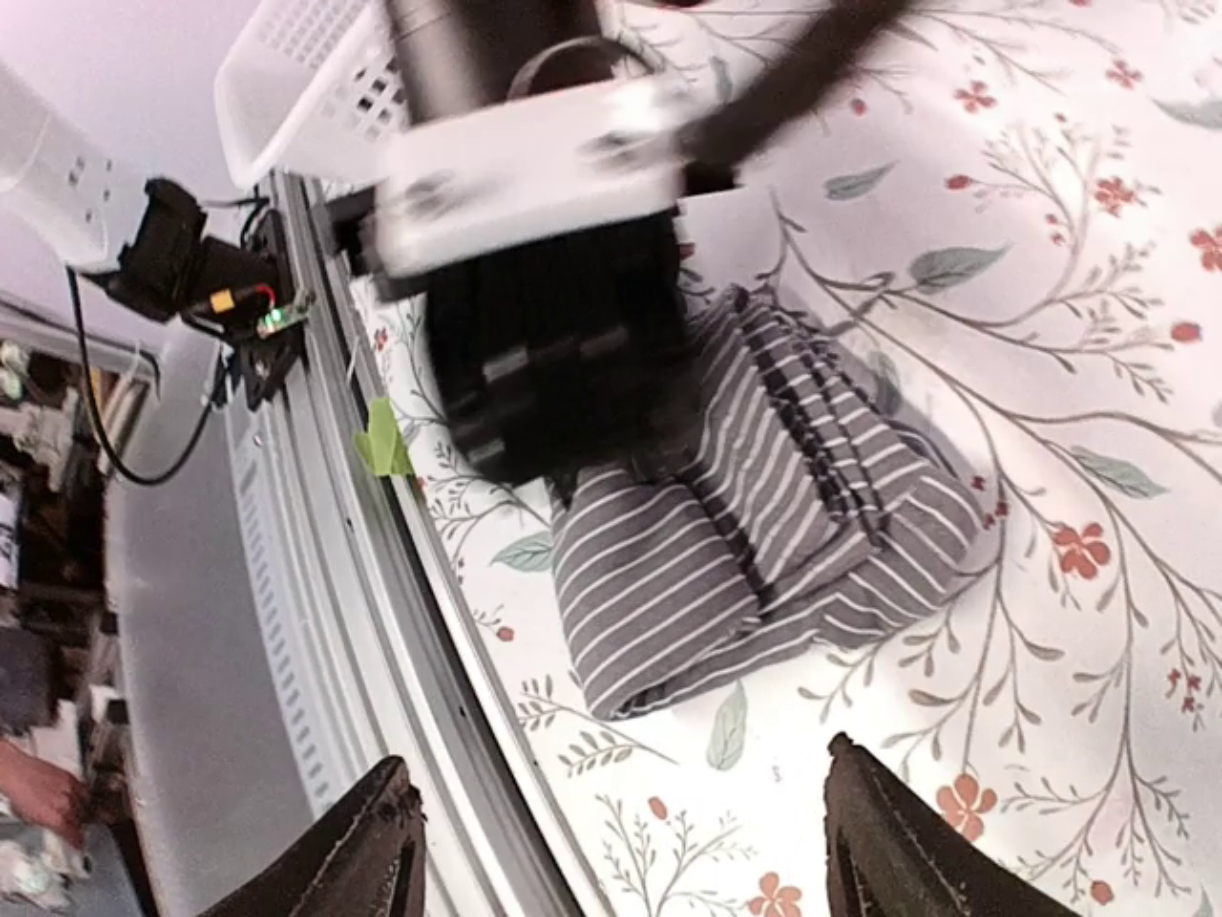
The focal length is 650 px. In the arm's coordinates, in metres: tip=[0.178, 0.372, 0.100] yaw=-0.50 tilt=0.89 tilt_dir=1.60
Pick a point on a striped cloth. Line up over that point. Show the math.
Striped cloth: pixel (804, 530)
Spot straight below the gripper: (799, 717)
Error right in the image ≈ 0.013 m
Error up in the image ≈ 0.049 m
Image right, in the arm's axes = (cos(yaw), sin(yaw)) = (cos(-0.50), sin(-0.50)) = (0.878, -0.479)
Image up, in the arm's axes = (-sin(yaw), cos(yaw)) = (0.479, 0.878)
Move = error right × image right + error up × image up = 0.013 × (0.878, -0.479) + 0.049 × (0.479, 0.878) = (0.035, 0.037) m
Target = tip + move = (0.178, 0.372) + (0.035, 0.037) = (0.213, 0.409) m
Length of the move = √(0.035² + 0.037²) = 0.051 m
Lined up before the move (within 0.02 m)? 0.051 ≥ 0.02, so no
